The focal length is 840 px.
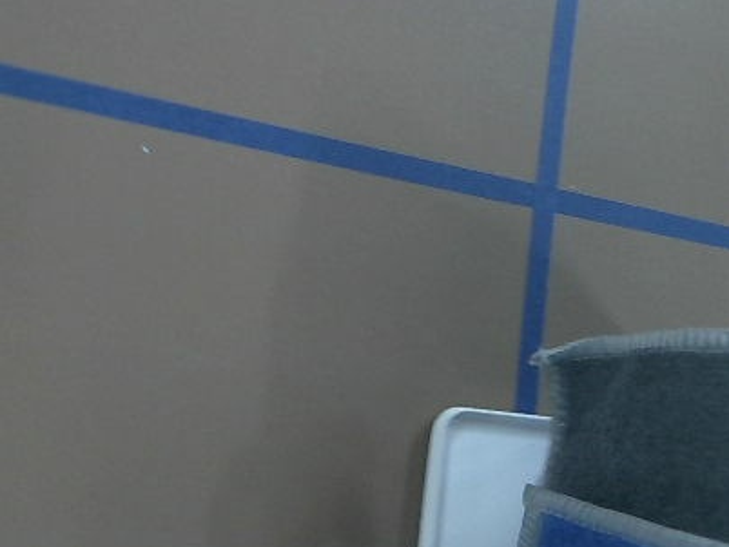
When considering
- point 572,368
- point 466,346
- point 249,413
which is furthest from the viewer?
point 466,346

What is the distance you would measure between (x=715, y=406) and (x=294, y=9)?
0.195 m

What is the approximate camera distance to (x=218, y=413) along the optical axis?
0.293m

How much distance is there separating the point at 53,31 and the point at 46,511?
0.156 meters

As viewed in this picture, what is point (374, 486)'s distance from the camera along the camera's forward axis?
0.311 meters

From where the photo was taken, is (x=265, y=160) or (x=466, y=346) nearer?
(x=265, y=160)

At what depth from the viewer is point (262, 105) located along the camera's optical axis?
30.1 cm

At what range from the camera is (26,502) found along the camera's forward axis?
27.2cm

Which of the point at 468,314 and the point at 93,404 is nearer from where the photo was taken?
the point at 93,404

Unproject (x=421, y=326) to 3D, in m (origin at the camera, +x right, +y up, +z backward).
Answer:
(0.022, -0.020, -0.319)

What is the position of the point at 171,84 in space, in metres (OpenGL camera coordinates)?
(-0.067, 0.066, -0.291)

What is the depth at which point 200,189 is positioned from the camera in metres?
0.293

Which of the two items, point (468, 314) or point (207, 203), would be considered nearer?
point (207, 203)

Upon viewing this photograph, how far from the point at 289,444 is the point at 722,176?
8.77 inches

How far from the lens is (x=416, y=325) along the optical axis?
319 mm

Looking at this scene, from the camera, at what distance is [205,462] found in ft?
0.955

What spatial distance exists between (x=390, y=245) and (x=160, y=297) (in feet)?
0.282

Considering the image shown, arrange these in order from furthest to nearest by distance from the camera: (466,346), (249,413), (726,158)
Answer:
(726,158) > (466,346) > (249,413)

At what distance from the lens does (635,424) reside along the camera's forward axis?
0.831 feet

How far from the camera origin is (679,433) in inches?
9.62

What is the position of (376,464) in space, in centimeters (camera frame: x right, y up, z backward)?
(0.4, -7.0, -31.1)

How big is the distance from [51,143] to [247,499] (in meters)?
0.137
